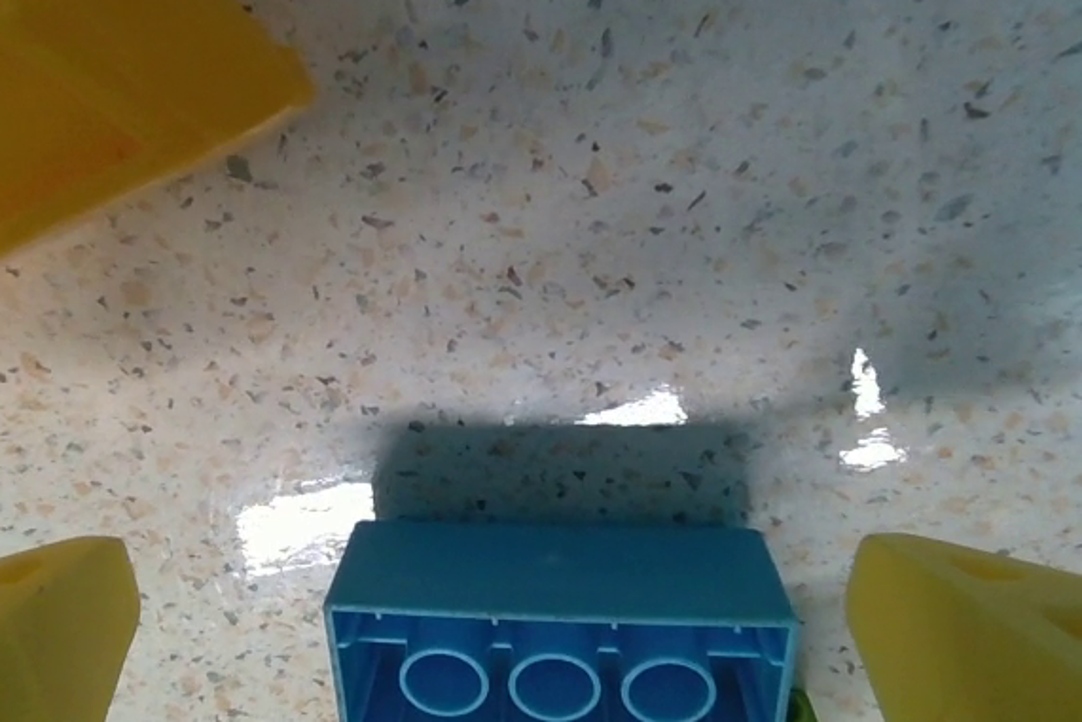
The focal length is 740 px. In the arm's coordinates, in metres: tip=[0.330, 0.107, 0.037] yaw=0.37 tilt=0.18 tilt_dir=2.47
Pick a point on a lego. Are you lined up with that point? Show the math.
Lego: at (561, 613)
Going straight down, the gripper lands at: (503, 461)
Error right in the picture ≈ 0.009 m
Error up in the picture ≈ -0.010 m
Picture right, in the arm's axes = (cos(yaw), sin(yaw)) = (cos(0.37), sin(0.37)) = (0.932, 0.362)
Picture up, in the arm's axes = (-sin(yaw), cos(yaw)) = (-0.362, 0.932)
Move = error right × picture right + error up × picture up = 0.009 × (0.932, 0.362) + (-0.010) × (-0.362, 0.932) = (0.012, -0.006) m
Target = tip + move = (0.330, 0.107) + (0.012, -0.006) = (0.342, 0.101) m
Length of the move = √(0.012² + (-0.006)²) = 0.013 m
Lined up (within 0.02 m)? 0.013 < 0.02, so yes
